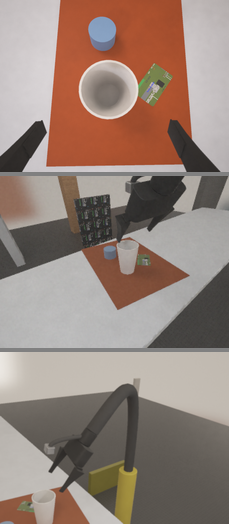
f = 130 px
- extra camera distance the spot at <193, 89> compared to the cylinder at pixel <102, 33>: 0.039 m
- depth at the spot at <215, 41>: 0.314 m
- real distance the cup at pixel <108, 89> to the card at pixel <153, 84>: 0.103 m
